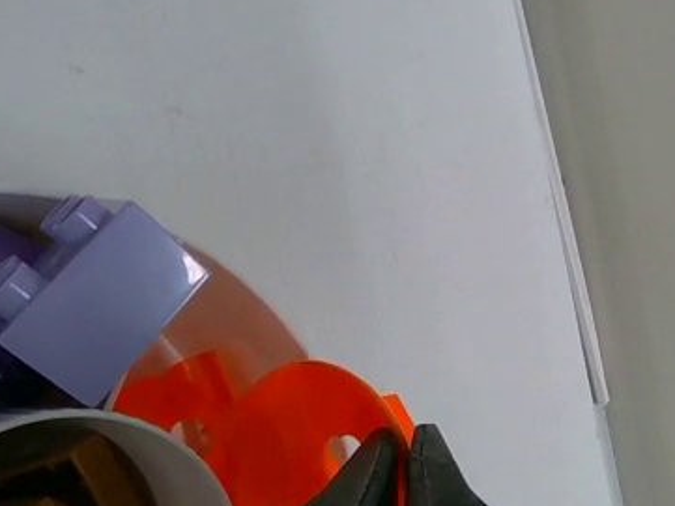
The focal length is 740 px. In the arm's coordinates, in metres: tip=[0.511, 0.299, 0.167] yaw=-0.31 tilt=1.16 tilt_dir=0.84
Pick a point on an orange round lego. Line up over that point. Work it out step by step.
Orange round lego: at (281, 443)
Going straight down, the gripper lands at: (143, 442)
Offset right in the picture ~ -0.009 m, ignoring height (the point only appears right of the landing spot because of the viewpoint)
Offset up in the picture ~ -0.001 m
Picture right, in the arm's axes = (cos(yaw), sin(yaw)) = (cos(-0.31), sin(-0.31)) = (0.952, -0.305)
Picture up, in the arm's axes = (-sin(yaw), cos(yaw)) = (0.305, 0.952)
Move = offset right * picture right + offset up * picture up = -0.009 * (0.952, -0.305) + (-0.001) * (0.305, 0.952) = (-0.009, 0.002) m
New position = tip + move = (0.511, 0.299) + (-0.009, 0.002) = (0.502, 0.301) m
Distance to move = sqrt((-0.009)**2 + 0.002**2) = 0.009 m
Lined up already (within 0.02 m)? 0.009 < 0.02, so yes
